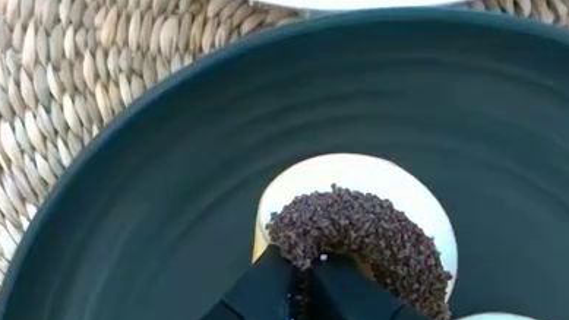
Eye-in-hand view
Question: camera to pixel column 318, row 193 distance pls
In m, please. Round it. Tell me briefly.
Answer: Around 0.10 m.

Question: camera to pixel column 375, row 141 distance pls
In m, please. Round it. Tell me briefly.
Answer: Around 0.13 m.

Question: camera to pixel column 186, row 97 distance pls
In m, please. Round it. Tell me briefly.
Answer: Around 0.11 m.

